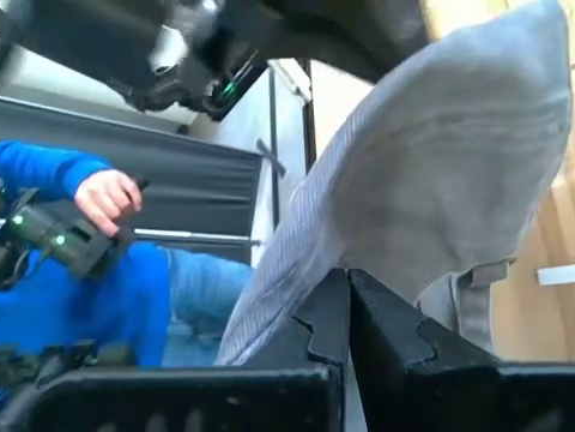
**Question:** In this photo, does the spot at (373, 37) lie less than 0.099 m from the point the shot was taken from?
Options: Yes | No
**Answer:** No

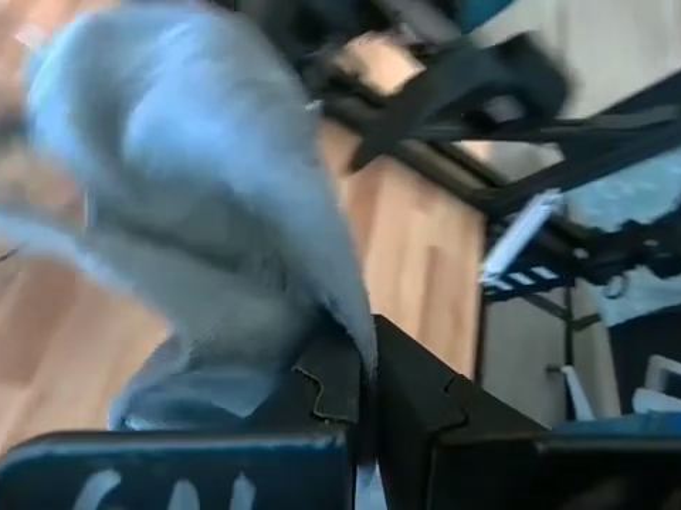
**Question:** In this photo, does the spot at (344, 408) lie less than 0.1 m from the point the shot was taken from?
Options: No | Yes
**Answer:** Yes

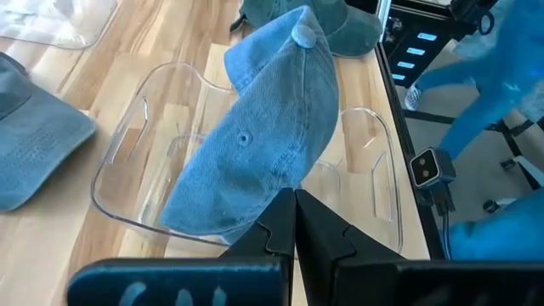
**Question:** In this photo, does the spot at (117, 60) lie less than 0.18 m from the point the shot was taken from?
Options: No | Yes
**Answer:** No

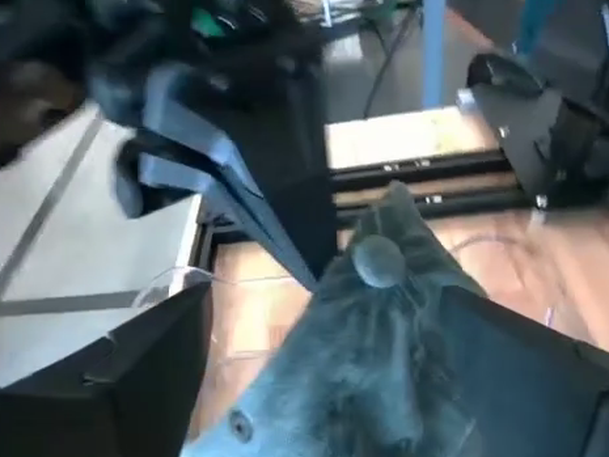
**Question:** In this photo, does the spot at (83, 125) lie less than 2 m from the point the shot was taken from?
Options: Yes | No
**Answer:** No

